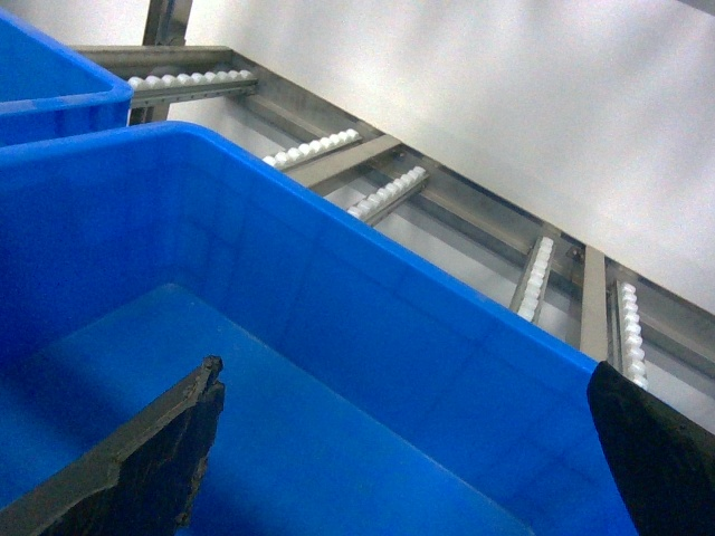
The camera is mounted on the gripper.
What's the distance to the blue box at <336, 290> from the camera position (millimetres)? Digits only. 337
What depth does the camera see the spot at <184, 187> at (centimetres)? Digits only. 35.8
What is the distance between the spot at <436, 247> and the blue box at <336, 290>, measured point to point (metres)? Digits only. 0.650
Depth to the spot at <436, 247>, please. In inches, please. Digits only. 37.8
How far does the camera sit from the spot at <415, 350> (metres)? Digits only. 0.330
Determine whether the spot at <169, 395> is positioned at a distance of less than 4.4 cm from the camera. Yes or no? No
